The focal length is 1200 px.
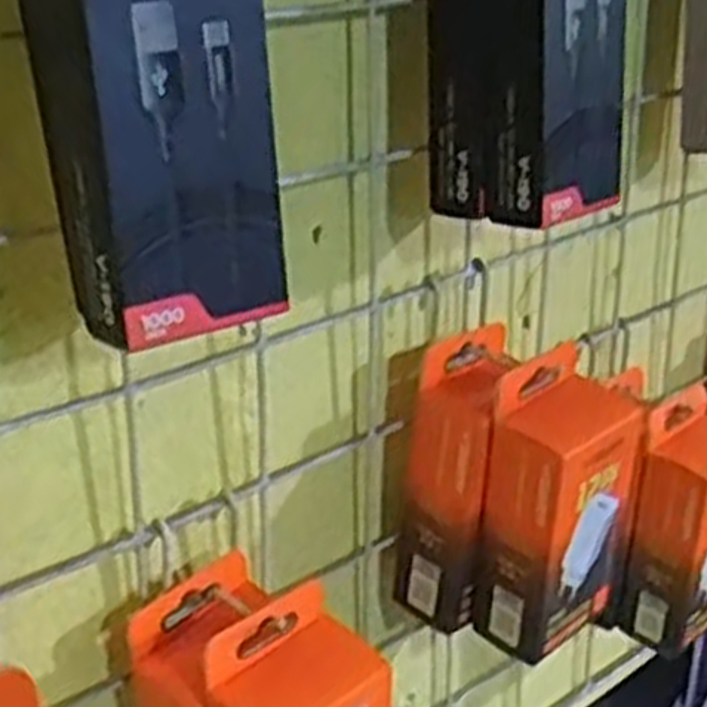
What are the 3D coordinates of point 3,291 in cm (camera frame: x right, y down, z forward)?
(-10.8, -1.9, 37.5)

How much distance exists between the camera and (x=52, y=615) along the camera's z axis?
0.418 meters

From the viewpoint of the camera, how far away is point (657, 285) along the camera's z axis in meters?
0.632

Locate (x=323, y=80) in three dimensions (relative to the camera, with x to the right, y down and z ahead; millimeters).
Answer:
(-11, -102, 450)

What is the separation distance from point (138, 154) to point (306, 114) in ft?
0.529

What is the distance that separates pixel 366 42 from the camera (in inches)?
17.41

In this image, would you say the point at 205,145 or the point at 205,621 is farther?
the point at 205,621

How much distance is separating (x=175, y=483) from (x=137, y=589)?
0.131 ft

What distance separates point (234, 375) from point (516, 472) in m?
0.115

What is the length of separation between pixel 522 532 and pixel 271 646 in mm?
121

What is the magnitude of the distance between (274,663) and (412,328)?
0.540 feet

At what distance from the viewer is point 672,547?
564mm

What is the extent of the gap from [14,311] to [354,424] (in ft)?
0.535

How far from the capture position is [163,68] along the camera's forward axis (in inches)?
11.84

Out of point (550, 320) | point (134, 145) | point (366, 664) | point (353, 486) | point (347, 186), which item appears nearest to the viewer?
point (134, 145)

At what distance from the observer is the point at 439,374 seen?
48.7 cm

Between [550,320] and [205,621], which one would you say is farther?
[550,320]

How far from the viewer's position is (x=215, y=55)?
12.12 inches

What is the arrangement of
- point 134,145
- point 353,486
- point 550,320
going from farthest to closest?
point 550,320
point 353,486
point 134,145

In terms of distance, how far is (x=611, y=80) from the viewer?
0.430 metres

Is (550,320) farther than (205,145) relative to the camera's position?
Yes

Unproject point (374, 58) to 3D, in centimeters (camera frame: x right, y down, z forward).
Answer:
(0.8, -11.1, 45.1)

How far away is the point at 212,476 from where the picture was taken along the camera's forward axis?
45.0cm
